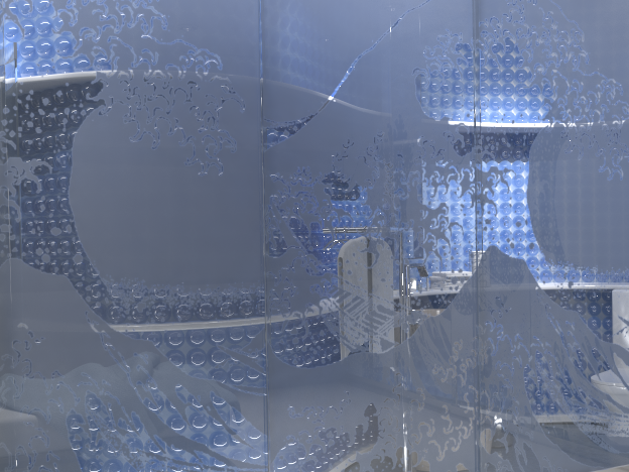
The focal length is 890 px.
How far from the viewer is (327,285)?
3.84 metres

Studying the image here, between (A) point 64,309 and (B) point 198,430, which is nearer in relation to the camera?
(A) point 64,309

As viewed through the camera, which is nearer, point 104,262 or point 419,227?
point 104,262

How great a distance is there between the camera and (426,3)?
13.3 ft

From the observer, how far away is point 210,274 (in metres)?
3.64

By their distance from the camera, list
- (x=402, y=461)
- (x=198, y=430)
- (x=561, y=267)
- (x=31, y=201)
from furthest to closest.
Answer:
(x=561, y=267) > (x=402, y=461) > (x=198, y=430) > (x=31, y=201)

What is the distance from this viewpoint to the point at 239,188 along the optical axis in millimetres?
3697

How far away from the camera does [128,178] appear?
11.5 feet

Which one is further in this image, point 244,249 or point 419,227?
point 419,227

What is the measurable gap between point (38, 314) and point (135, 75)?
3.24 feet

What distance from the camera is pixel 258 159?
12.2 ft

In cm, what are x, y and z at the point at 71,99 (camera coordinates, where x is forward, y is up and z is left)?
(341, 51, 92)

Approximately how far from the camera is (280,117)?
148 inches

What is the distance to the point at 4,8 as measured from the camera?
3.32 meters

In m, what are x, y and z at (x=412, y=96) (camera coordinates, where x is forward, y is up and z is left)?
(4.02, 0.63, -0.44)

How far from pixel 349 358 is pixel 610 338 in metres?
1.48

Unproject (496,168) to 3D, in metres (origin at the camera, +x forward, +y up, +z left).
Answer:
(4.19, 0.31, -0.85)

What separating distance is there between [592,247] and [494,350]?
77 centimetres

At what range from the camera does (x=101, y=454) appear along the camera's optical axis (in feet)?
11.3

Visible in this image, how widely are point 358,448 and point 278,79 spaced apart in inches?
64.0

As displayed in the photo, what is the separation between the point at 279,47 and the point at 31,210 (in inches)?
47.4

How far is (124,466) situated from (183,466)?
9.5 inches

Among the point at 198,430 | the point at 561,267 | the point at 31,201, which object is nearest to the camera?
the point at 31,201
